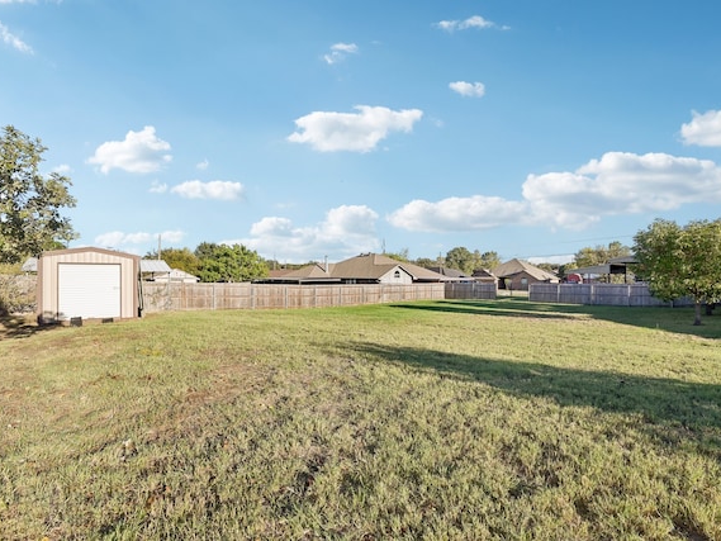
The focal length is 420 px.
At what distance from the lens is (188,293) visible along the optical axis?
2047cm

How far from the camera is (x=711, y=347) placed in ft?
30.9

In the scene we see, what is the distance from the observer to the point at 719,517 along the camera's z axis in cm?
239

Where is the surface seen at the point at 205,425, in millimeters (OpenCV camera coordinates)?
(-1524, 1529, 4152)

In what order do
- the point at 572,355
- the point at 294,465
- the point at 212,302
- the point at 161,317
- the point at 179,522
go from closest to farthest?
the point at 179,522, the point at 294,465, the point at 572,355, the point at 161,317, the point at 212,302

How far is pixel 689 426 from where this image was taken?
12.6 feet

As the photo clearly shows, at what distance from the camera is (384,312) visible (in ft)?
65.8

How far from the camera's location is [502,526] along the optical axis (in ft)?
7.83

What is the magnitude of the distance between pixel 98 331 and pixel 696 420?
12.9 m

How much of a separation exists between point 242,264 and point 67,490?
4676 cm

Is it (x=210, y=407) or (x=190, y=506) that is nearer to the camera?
(x=190, y=506)

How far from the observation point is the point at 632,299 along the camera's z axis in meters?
25.8

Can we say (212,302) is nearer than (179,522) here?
No

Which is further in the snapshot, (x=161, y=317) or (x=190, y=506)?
(x=161, y=317)

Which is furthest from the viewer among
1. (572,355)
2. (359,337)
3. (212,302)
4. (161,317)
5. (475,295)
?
(475,295)

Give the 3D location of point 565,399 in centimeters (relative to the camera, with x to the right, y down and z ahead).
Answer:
(237, 149, 476)

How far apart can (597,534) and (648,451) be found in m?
1.38

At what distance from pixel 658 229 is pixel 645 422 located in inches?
606

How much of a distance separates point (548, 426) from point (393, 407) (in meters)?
1.55

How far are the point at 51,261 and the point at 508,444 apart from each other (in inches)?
659

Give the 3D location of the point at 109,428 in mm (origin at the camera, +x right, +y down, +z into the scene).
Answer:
(-2479, 1570, 4179)

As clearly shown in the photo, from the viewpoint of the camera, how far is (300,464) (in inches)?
128

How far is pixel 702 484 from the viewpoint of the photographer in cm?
273
